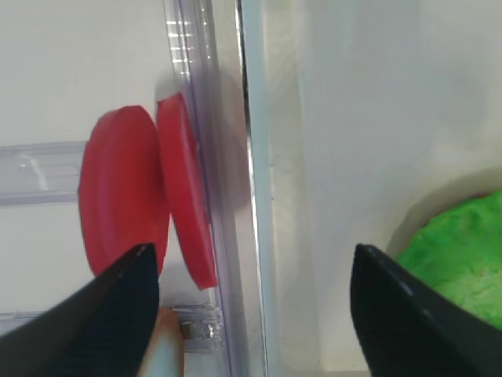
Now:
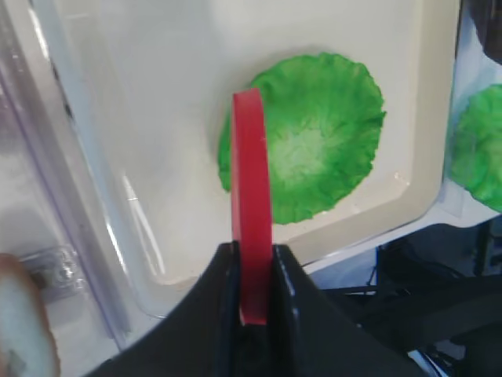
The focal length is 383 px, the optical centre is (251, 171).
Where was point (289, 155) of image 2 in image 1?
[477, 291]
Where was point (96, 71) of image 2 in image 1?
[288, 161]
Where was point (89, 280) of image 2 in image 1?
[227, 344]
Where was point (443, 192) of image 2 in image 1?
out of view
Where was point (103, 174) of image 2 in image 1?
[265, 254]
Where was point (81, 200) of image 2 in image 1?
[240, 272]
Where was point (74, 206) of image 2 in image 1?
[232, 276]
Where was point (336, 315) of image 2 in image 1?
on the gripper
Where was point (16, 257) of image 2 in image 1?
[173, 305]
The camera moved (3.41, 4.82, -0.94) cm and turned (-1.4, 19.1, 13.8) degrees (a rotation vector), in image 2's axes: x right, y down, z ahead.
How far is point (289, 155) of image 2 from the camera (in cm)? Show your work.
In image 1: (477, 291)
Lens distortion: small
Without the rotation = (477, 291) rotated by (1.4, -19.1, -13.8) degrees = (346, 231)
Shift in y = 231 - 155 = 76 px
Pixels from centre = 231 - 171 = 60 px
Depth = (focal length · move down - pixels from centre · move ahead) / shift = (383 · 4.82 - 60 · (-0.94)) / 76 = (1846.06 - (-56.4)) / 76 = 1902.46 / 76 = 25.0 cm
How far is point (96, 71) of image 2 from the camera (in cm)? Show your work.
In image 1: (288, 161)
Lens distortion: small
Without the rotation = (288, 161) rotated by (1.4, -19.1, -13.8) degrees = (155, 158)
Shift in y = 158 - 71 = 87 px
Pixels from centre = 158 - 171 = -13 px
Depth = (focal length · move down - pixels from centre · move ahead) / shift = (383 · 4.82 - (-13) · (-0.94)) / 87 = (1846.06 - 12.22) / 87 = 1833.84 / 87 = 21.1 cm
